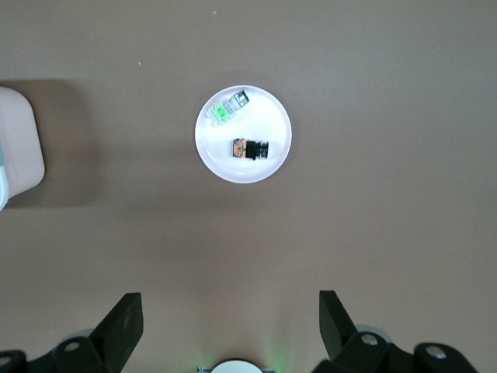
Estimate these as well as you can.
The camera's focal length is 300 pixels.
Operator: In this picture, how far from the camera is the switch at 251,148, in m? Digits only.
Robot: 0.573
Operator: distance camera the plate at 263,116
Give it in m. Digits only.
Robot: 0.580
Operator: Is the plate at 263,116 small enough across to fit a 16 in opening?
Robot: yep
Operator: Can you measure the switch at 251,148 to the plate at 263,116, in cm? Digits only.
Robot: 6.7
